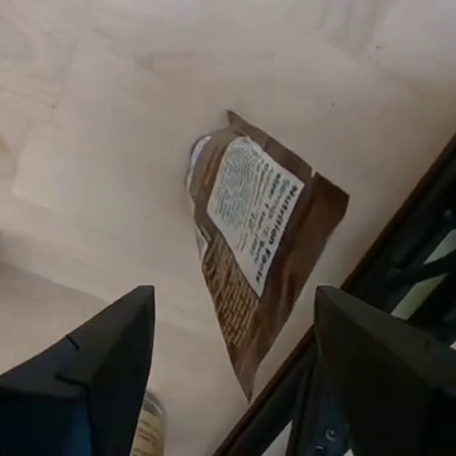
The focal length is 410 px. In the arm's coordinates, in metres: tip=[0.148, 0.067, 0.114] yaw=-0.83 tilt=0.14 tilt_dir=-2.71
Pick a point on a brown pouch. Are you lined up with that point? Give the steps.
Brown pouch: pixel (260, 241)
Where the gripper would land: (230, 222)
Error right in the image ≈ 0.008 m
Error up in the image ≈ 0.003 m
Image right, in the arm's axes = (cos(yaw), sin(yaw)) = (cos(-0.83), sin(-0.83)) = (0.675, -0.738)
Image up, in the arm's axes = (-sin(yaw), cos(yaw)) = (0.738, 0.675)
Move = error right × image right + error up × image up = 0.008 × (0.675, -0.738) + 0.003 × (0.738, 0.675) = (0.008, -0.004) m
Target = tip + move = (0.148, 0.067) + (0.008, -0.004) = (0.156, 0.063) m
Distance to move = √(0.008² + (-0.004)²) = 0.009 m
Lined up (within 0.02 m)? 0.009 < 0.02, so yes
